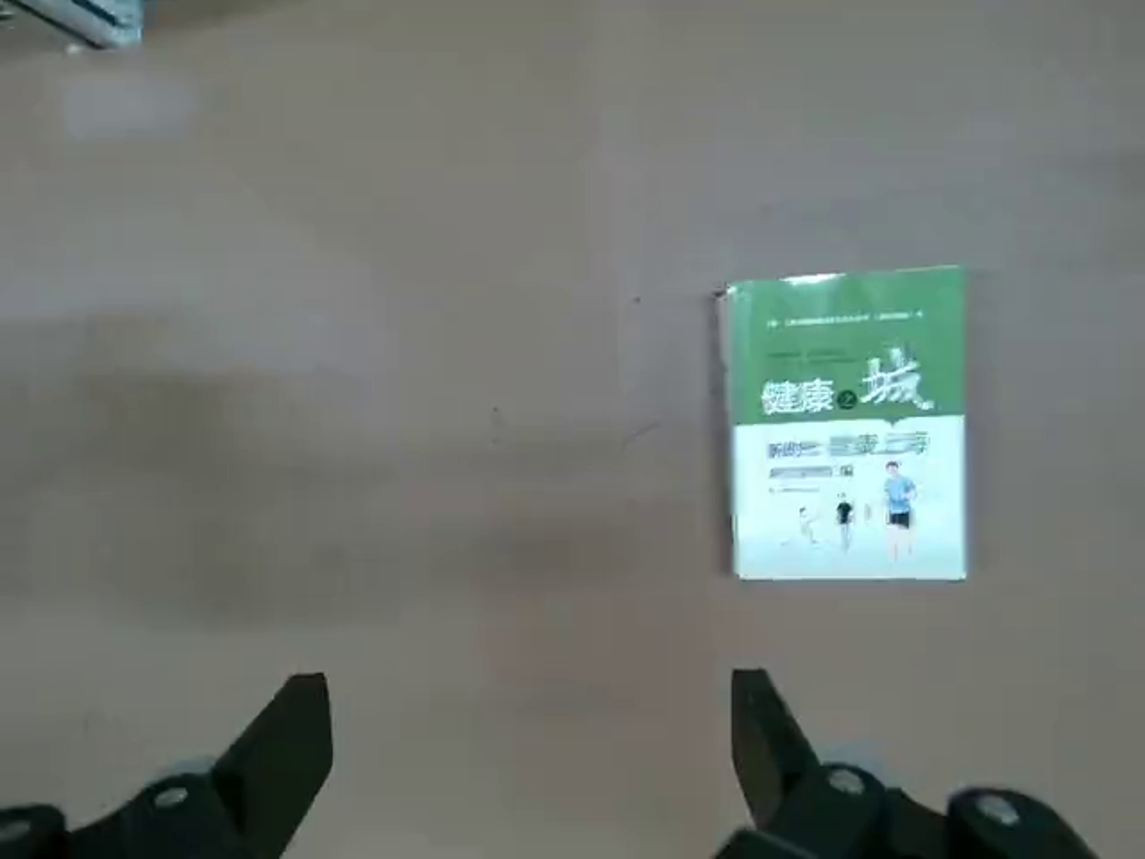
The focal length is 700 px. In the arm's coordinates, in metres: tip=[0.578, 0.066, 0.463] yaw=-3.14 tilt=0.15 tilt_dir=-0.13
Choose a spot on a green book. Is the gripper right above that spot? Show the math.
Green book: at (847, 423)
Going straight down, the gripper lands at: (644, 445)
Error right in the image ≈ 0.159 m
Error up in the image ≈ 0.023 m
Image right, in the arm's axes = (cos(yaw), sin(yaw)) = (cos(-3.14), sin(-3.14)) = (-1.000, -0.002)
Image up, in the arm's axes = (-sin(yaw), cos(yaw)) = (0.002, -1.000)
Move = error right * image right + error up * image up = 0.159 * (-1.000, -0.002) + 0.023 * (0.002, -1.000) = (-0.159, -0.023) m
Target = tip + move = (0.578, 0.066) + (-0.159, -0.023) = (0.419, 0.043) m
Distance to move = sqrt((-0.159)^2 + (-0.023)^2) = 0.161 m
Lined up (within 0.02 m)? 0.161 >= 0.02, so no
